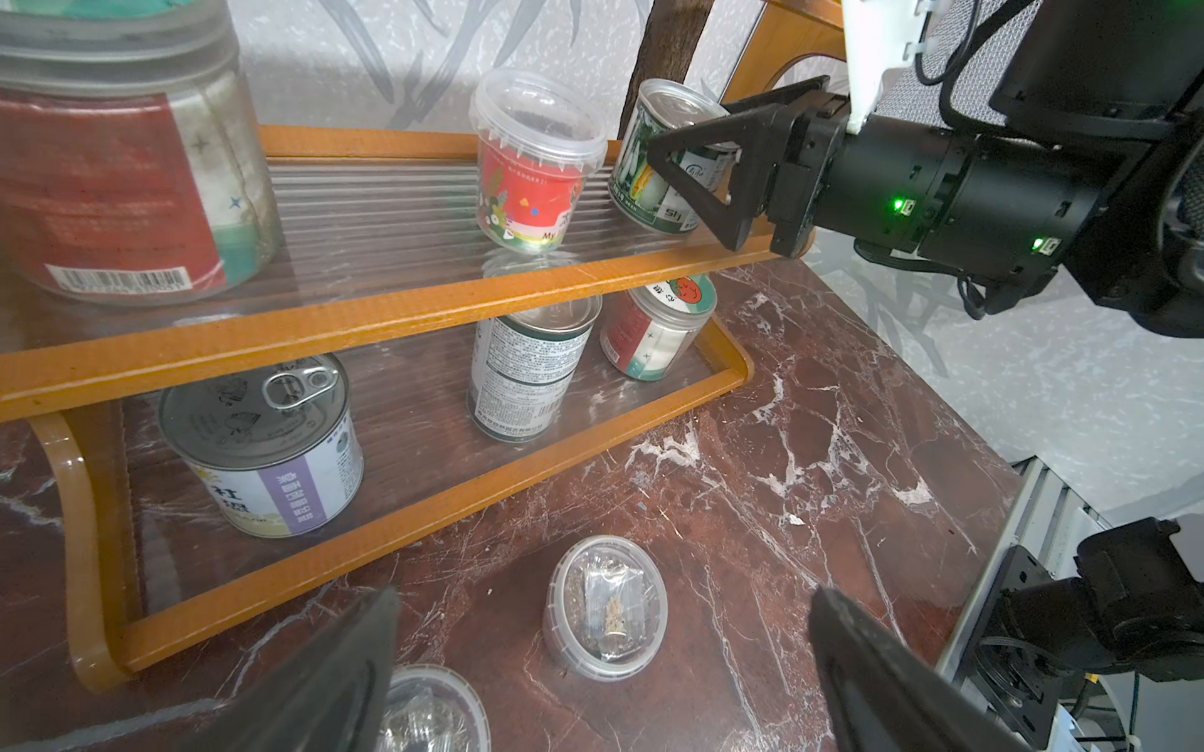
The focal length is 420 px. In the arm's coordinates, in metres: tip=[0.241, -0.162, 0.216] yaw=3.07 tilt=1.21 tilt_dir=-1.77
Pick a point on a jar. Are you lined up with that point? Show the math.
Jar: pixel (140, 217)
Where the gripper would land if lowered vertically: (482, 705)
Offset right in the image ≈ -0.150 m
Offset up in the image ≈ 0.098 m
Image right, in the arm's axes = (cos(yaw), sin(yaw)) = (cos(3.07), sin(3.07)) = (-0.997, 0.072)
Image up, in the arm's axes = (-sin(yaw), cos(yaw)) = (-0.072, -0.997)
Move = offset right × image right + offset up × image up = -0.150 × (-0.997, 0.072) + 0.098 × (-0.072, -0.997) = (0.142, -0.109) m
New position = tip + move = (0.241, -0.162) + (0.142, -0.109) = (0.383, -0.271) m
Distance to move = √(0.142² + (-0.109)²) = 0.179 m
Lined up (within 0.02 m)? 0.179 ≥ 0.02, so no
